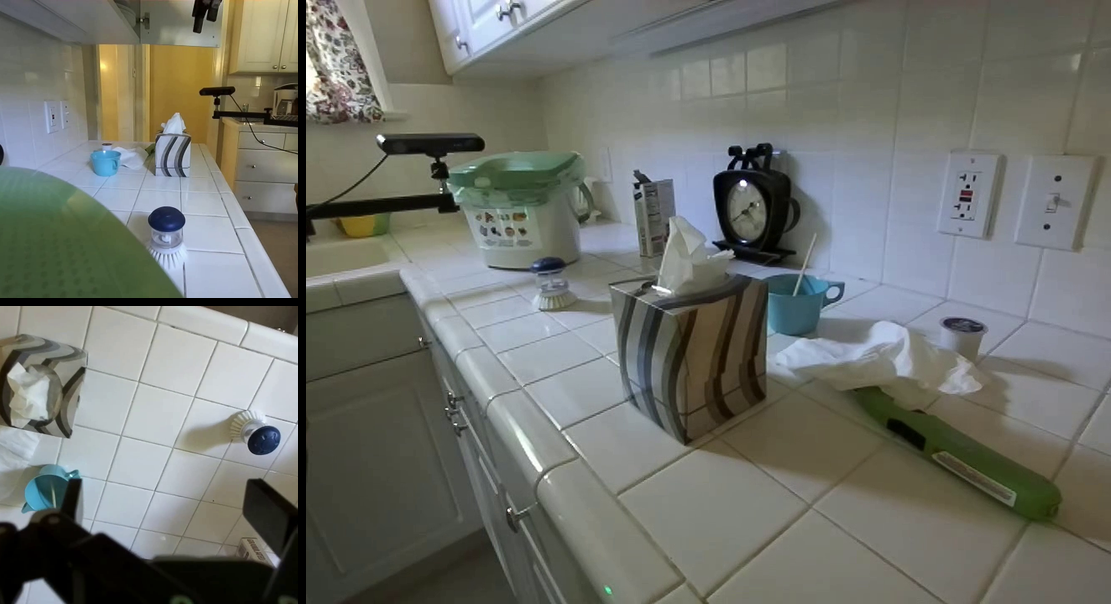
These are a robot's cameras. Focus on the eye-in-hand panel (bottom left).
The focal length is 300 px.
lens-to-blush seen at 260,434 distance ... 566mm
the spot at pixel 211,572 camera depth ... 93mm
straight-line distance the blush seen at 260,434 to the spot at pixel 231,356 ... 148mm
